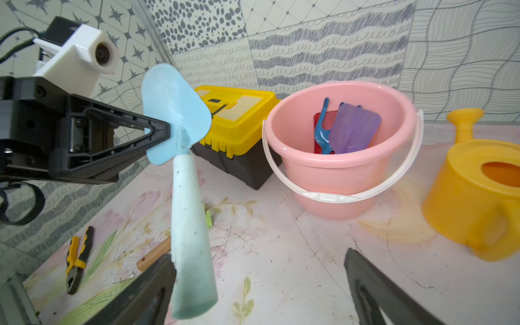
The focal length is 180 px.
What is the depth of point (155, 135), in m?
0.168
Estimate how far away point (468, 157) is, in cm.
24.3
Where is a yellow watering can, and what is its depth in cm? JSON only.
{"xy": [472, 201], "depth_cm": 23.3}
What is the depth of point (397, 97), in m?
0.273
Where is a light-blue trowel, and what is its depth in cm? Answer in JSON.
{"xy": [172, 103], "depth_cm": 17.2}
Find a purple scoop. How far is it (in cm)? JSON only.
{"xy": [356, 123], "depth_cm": 33.4}
